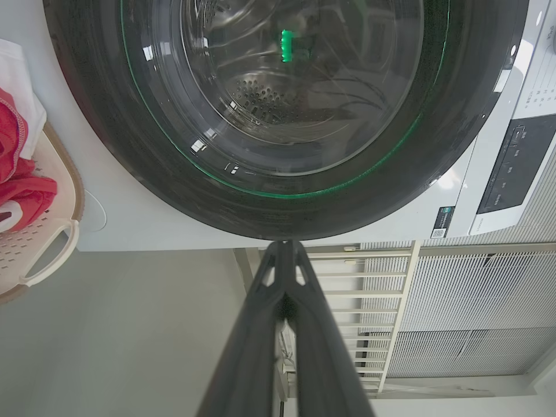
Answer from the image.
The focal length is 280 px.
(1) Depth estimate for the point at (x=124, y=330), please. Use centimetres. No need to be exact.
Solution: 70 cm
(2) So how far away from us is the point at (x=179, y=376) in this picture, in centimetres? No need to be exact.
Solution: 98 cm
(3) Does the point at (x=85, y=402) or the point at (x=303, y=186) sit farther from the camera?
Solution: the point at (x=85, y=402)
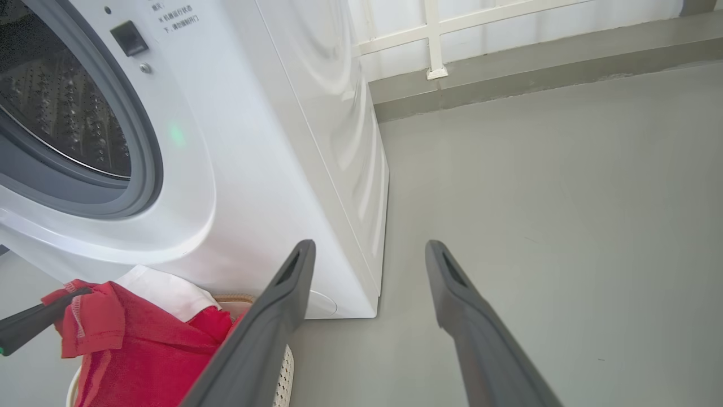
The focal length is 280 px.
(4) Depth estimate for the point at (x=95, y=239), please. Use centimetres. No need to be exact.
Solution: 41 cm
(5) So how far away from us is the point at (x=231, y=141) in this picture, in centimetres? No need to be exact.
Solution: 24 cm
(6) Does the point at (x=113, y=387) or the point at (x=574, y=72) sit farther from the camera?
Solution: the point at (x=574, y=72)
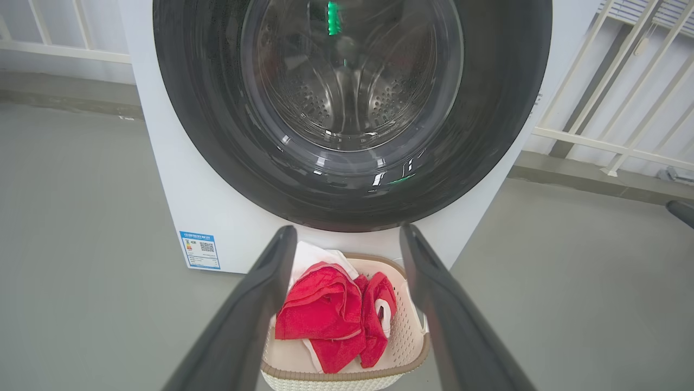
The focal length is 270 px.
(7) Depth estimate for the point at (x=559, y=176), please. Use centimetres. No need to be exact.
Solution: 135 cm
(8) So how far away from us is the point at (x=251, y=208) in this picture, in centimetres? No need to be exact.
Solution: 51 cm
(9) Does the point at (x=525, y=16) or the point at (x=636, y=368) sit farther from the camera?
Solution: the point at (x=636, y=368)
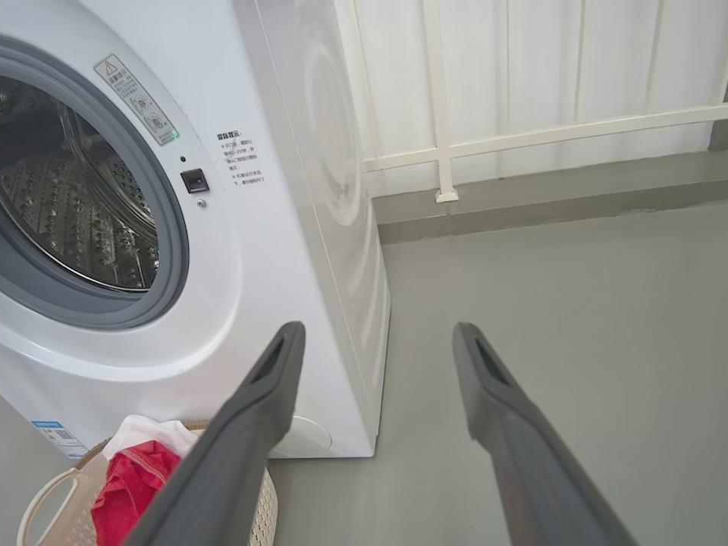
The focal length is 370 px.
(10) Depth estimate for the point at (x=476, y=208), please. Use centimetres. No need to be exact.
Solution: 116 cm
(11) So how far away from us is the point at (x=130, y=349) in this picture, in centimetres? No need to be exact.
Solution: 50 cm
(12) Does the point at (x=227, y=473) or the point at (x=694, y=162) sit farther from the camera?
Solution: the point at (x=694, y=162)
